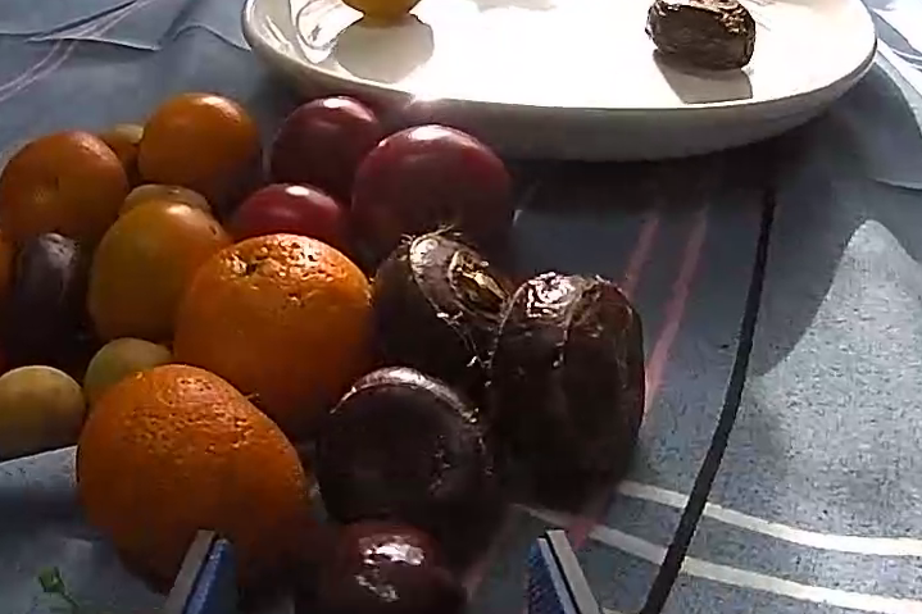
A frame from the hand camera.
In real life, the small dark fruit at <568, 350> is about 4.6 centimeters long.
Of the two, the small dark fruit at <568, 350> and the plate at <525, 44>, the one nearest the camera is the small dark fruit.
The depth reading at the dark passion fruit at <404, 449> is 14.1 centimeters.
